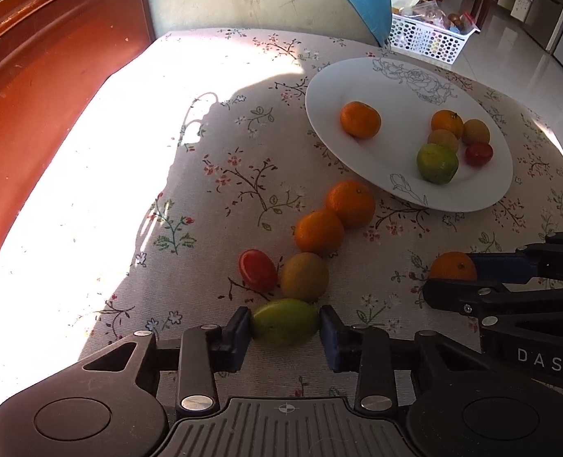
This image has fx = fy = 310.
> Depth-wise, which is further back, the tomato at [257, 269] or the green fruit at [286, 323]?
The tomato is the more distant one.
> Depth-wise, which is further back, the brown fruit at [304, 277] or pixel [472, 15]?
Pixel [472, 15] is the more distant one.
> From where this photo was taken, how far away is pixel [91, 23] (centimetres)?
Roughly 22.7 cm.
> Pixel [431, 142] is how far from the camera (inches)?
Pixel [431, 142] sits about 8.6 in away.
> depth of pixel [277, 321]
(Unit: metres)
Roughly 0.133 m from the viewpoint.
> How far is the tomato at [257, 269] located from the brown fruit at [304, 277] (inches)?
Straight line: 1.1 in.
